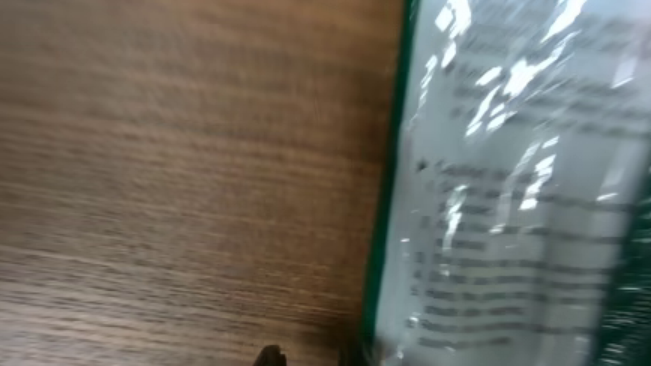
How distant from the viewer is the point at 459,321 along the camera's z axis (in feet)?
0.34

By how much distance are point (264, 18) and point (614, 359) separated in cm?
10.6

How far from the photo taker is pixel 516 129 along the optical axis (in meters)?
0.10

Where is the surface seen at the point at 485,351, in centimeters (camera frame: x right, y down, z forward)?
(3.5, 3.7, 10.6)

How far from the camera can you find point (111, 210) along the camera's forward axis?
109 mm

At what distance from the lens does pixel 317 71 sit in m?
0.11

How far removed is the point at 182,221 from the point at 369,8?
0.06m

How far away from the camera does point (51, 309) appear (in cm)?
11.2

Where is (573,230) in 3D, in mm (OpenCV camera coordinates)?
(53, 10, 104)

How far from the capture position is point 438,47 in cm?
9.8

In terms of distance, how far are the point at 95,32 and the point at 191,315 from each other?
0.219ft

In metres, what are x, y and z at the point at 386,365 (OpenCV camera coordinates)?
(0.013, 0.040, 0.107)

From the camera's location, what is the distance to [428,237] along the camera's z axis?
0.337ft

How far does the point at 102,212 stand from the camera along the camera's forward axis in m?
0.11

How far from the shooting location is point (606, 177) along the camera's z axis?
0.336 ft

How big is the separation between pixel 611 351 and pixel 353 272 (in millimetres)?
59

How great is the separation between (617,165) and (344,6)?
0.07 meters

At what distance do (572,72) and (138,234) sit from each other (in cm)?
9.9
